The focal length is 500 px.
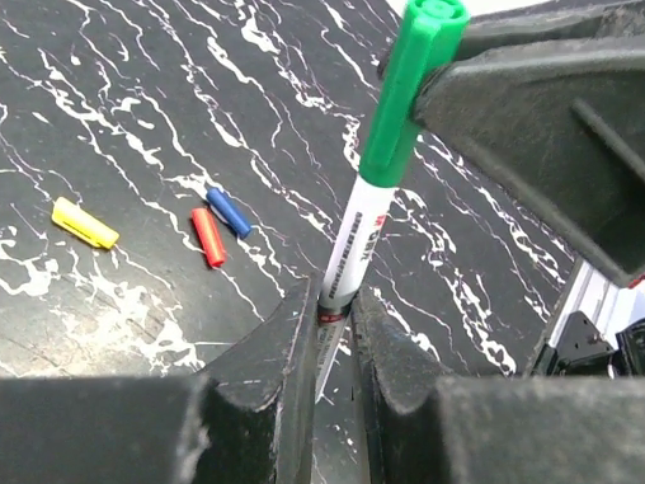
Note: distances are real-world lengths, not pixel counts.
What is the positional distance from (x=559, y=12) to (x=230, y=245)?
28.8 cm

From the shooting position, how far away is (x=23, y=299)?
0.288 metres

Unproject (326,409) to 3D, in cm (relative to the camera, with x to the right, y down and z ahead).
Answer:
(0.3, 11.8, 35.3)

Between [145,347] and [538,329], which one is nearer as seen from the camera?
[145,347]

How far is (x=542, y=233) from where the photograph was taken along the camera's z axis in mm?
588

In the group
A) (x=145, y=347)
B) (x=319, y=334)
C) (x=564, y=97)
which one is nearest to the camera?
(x=564, y=97)

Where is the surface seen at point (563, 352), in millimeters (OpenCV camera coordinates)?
(247, 114, 503)

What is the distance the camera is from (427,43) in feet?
0.297

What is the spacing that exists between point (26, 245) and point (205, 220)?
0.361 ft

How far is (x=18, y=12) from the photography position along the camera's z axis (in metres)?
0.362

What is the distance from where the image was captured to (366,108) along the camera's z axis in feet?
1.692

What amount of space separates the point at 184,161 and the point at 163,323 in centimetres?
12.6

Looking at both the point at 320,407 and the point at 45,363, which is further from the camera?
the point at 320,407

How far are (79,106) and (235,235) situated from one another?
14.3cm

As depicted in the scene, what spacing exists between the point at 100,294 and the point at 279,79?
262 millimetres

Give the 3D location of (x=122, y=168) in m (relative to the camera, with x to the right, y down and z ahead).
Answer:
(-0.140, -0.052, 0.352)

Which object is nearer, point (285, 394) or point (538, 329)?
point (285, 394)

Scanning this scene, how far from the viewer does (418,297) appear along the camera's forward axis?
44.1cm

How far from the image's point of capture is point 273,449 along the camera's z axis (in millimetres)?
62

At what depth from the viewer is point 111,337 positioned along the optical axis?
11.93 inches

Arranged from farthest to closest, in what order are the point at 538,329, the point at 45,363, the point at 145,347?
the point at 538,329 → the point at 145,347 → the point at 45,363

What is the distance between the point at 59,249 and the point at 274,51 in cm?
28.2

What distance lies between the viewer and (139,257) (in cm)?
33.2
